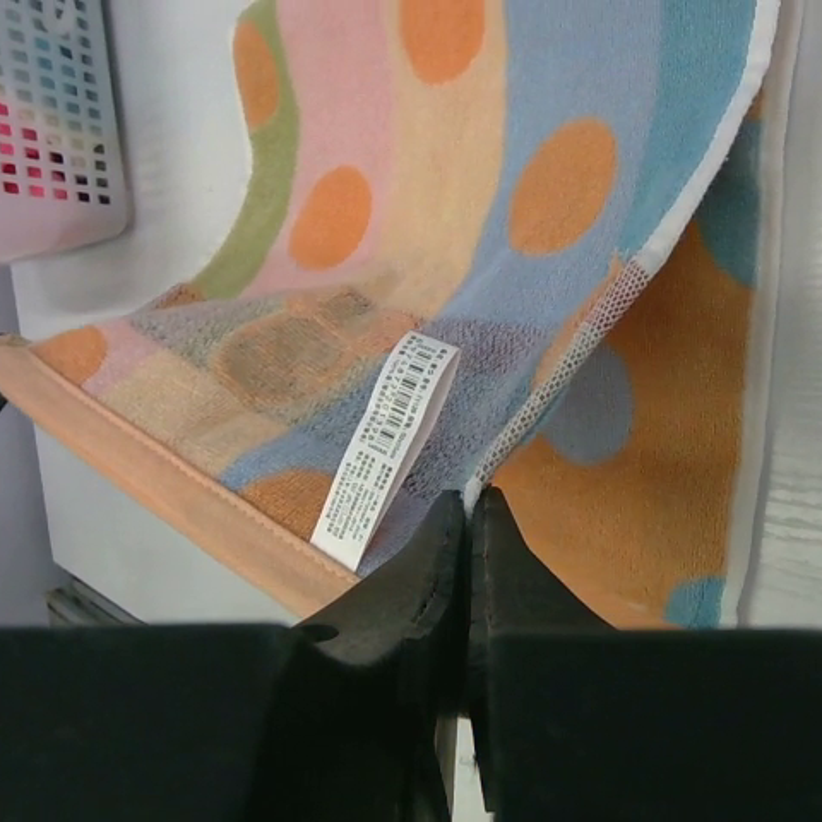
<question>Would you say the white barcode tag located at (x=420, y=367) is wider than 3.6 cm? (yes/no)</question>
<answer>No.</answer>
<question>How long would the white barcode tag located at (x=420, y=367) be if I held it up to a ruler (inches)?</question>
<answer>2.2 in.</answer>
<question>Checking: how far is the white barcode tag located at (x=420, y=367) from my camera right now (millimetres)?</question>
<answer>160 mm.</answer>
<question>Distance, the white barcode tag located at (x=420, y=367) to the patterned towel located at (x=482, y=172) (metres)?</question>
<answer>0.116 m.</answer>
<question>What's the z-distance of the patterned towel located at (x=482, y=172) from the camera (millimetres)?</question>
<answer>246 mm.</answer>
